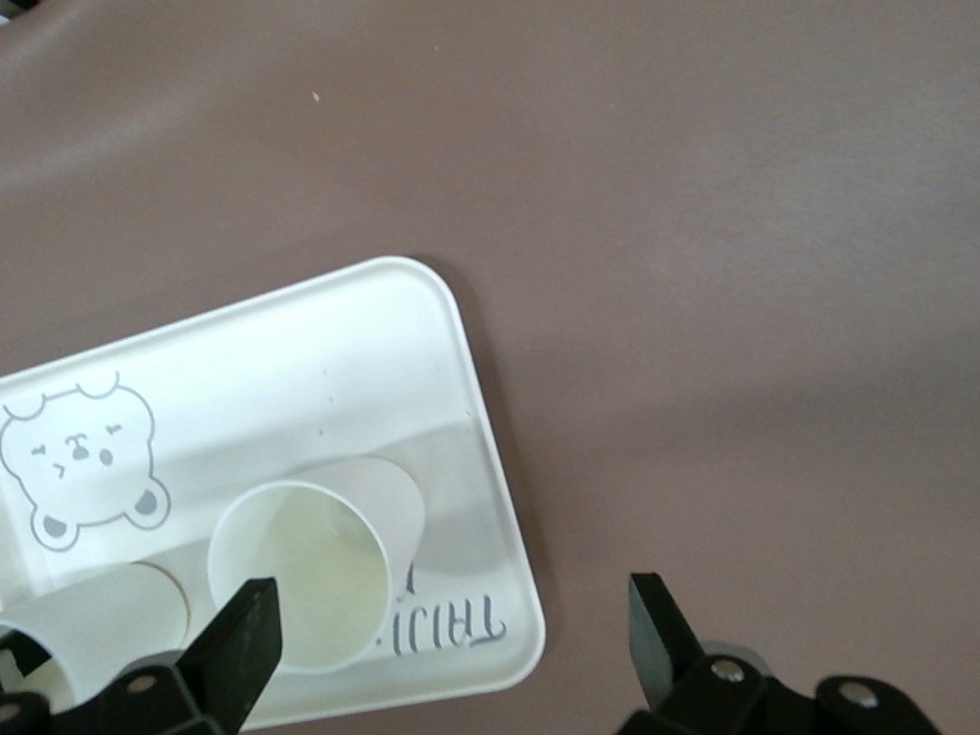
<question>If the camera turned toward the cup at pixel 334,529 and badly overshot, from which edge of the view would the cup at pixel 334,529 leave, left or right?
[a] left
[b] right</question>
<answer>[b] right</answer>
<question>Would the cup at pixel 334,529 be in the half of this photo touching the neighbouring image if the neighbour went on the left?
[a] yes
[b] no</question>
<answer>[a] yes</answer>
